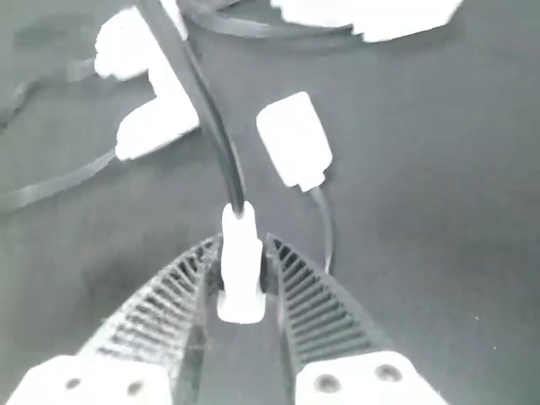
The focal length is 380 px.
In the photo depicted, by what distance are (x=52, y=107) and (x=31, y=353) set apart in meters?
0.17

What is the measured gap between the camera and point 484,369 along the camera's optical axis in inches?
8.78

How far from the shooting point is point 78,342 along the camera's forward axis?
9.81 inches

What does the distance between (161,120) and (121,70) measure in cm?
5.3

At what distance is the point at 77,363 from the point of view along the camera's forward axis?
7.8cm

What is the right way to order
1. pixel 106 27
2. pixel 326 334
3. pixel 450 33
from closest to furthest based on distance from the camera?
pixel 326 334 → pixel 450 33 → pixel 106 27

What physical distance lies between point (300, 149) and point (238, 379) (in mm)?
147

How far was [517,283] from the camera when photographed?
0.23m

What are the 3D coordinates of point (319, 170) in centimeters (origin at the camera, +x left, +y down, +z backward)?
(-3.5, -1.7, -24.6)

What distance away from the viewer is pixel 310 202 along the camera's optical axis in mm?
248

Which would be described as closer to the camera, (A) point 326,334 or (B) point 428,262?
(A) point 326,334

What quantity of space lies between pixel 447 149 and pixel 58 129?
0.26 meters

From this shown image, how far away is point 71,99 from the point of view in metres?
0.28

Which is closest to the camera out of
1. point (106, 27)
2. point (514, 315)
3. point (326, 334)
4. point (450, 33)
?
point (326, 334)

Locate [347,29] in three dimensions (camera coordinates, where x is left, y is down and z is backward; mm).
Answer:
(-56, -113, -262)

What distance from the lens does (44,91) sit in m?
0.28

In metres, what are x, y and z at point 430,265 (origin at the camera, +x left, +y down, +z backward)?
(-0.101, 0.042, -0.235)

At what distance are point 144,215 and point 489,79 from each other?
0.24 m

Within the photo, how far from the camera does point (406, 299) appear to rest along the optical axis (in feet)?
0.77

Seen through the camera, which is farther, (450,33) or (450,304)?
(450,33)

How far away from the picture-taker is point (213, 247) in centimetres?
12.5

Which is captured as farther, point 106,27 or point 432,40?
point 106,27

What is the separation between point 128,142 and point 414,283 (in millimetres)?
197
